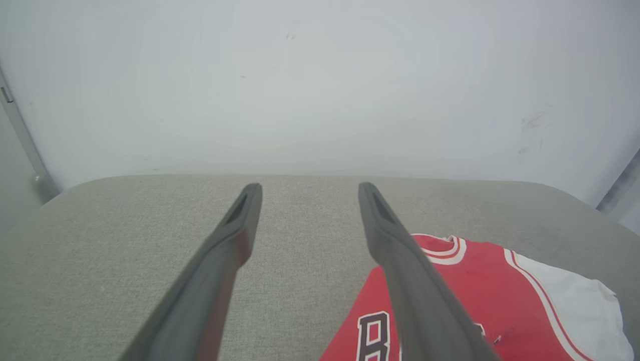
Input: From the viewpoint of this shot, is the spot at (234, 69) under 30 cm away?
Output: nope
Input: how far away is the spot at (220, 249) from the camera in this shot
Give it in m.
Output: 0.07
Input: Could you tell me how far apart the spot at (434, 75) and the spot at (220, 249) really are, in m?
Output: 0.69
